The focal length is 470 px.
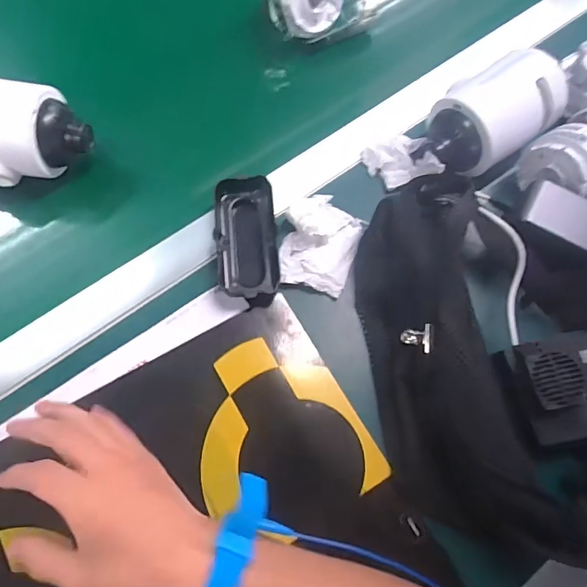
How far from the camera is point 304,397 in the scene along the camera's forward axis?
1.220 feet

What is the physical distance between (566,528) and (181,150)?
589 mm

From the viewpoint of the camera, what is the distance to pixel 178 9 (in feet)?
1.892

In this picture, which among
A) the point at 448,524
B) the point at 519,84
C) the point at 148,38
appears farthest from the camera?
the point at 148,38

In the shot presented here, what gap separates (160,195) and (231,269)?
29.5cm

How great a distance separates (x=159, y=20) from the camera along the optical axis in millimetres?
577

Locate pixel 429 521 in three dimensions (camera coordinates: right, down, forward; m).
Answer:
(0.099, 0.167, 0.341)

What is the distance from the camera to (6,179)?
405 millimetres

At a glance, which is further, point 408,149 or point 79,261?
point 79,261

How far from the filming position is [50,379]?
375mm

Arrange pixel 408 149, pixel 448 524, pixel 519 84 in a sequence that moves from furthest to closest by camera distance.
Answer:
pixel 408 149, pixel 519 84, pixel 448 524

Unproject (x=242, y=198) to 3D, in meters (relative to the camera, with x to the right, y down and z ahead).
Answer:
(-0.045, -0.083, 0.409)

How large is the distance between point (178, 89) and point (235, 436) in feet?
1.544

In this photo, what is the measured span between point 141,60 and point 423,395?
0.532 m

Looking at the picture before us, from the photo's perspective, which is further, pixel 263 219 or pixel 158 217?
pixel 158 217

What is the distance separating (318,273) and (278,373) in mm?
90

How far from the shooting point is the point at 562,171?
1.266 feet

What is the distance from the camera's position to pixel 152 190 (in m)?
0.634

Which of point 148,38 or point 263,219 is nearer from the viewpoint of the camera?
point 263,219

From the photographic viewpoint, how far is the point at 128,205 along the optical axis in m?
0.629

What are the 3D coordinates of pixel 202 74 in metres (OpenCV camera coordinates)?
(-0.121, -0.290, 0.615)

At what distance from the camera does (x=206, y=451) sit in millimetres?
357

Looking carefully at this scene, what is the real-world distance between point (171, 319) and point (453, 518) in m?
0.264
